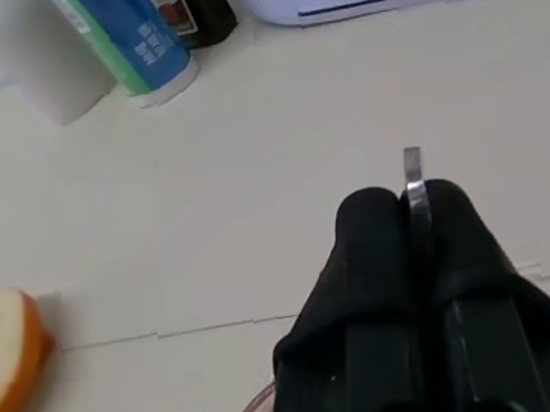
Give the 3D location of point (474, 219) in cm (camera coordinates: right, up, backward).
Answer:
(2.8, -0.2, -8.1)

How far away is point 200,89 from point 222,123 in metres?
0.070

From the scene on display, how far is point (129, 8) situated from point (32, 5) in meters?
0.115

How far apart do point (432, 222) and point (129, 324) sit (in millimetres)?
260

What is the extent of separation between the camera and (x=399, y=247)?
0.078 meters

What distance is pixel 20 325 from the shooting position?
322 mm

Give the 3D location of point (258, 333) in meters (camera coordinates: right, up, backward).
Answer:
(-0.006, -0.056, -0.267)

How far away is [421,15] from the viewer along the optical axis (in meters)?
0.379

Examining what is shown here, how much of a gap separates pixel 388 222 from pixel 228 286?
8.68 inches

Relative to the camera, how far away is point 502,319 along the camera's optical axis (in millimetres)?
62

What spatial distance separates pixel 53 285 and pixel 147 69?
179 mm

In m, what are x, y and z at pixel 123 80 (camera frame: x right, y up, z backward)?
(-0.118, 0.099, -0.476)

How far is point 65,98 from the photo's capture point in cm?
53.9

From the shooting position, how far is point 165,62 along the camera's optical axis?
467 mm

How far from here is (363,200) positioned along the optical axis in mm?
92

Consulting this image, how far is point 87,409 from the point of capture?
0.292 m

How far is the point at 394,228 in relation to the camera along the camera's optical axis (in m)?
0.083
